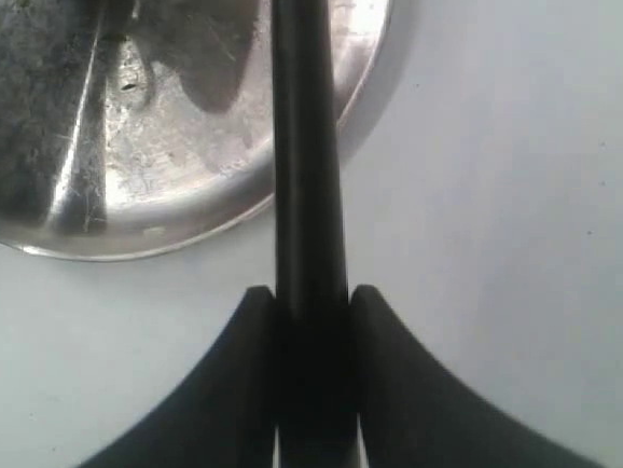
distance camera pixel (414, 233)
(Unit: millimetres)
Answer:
246 mm.
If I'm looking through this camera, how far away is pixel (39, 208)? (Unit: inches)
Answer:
10 in.
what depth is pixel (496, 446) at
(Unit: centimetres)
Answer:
7 cm.
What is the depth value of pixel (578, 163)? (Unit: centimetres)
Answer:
24 cm.
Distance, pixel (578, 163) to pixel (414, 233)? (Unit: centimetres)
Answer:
8 cm.
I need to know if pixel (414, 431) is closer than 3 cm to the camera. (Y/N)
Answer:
N.
